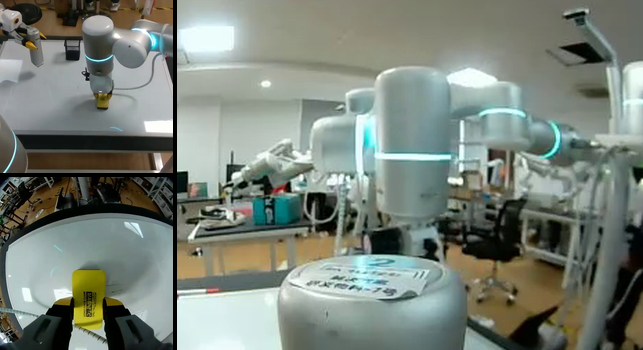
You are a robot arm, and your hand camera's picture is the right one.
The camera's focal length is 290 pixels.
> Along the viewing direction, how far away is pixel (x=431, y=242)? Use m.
0.367 metres
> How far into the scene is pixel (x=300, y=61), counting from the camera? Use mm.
3741 millimetres
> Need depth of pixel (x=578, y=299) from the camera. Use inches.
91.6 inches
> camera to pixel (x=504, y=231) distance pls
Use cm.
242.3 centimetres
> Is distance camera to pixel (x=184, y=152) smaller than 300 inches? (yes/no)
yes
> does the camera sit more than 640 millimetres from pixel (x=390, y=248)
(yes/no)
no
